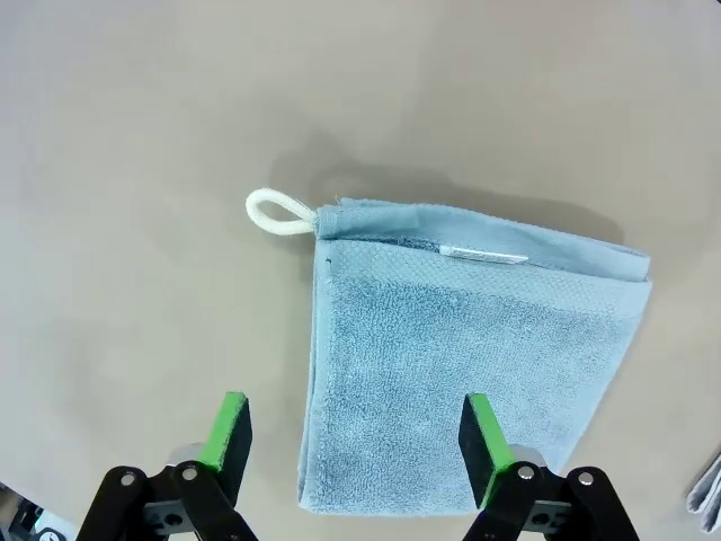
Query: Please tell me the depth of the blue-grey towel @ x=473, y=361 as seen from the camera.
A: 18.5 centimeters B: 9.0 centimeters
Result: A
Query: I'd like the distance from the camera to the spot at x=41, y=302.
A: 21.8 centimeters B: 8.1 centimeters C: 13.3 centimeters
Result: A
Query: How far is the spot at x=56, y=508 beyond the spot at x=160, y=461 as seen from the camera?
A: 29.3 centimeters B: 14.0 centimeters C: 6.7 centimeters
Result: C
Query: Depth to the spot at x=227, y=109, please.
A: 17.0 centimeters B: 10.3 centimeters
Result: A
